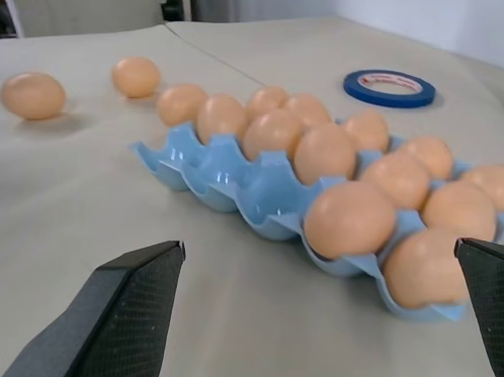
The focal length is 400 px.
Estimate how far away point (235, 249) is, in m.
0.24
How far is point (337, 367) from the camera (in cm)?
18.1
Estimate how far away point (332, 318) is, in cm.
20.4
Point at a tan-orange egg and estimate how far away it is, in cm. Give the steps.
Position in the image: (351, 219)
Opposite edges: (304, 225), (396, 212)
Size in pixels = √((396 - 304)² + (225 - 212)²) = 93 px
Real size ≈ 4.8 cm
Distance = focal length · real size / size in pixels = 400 · 4.8 / 93 = 20.6 cm
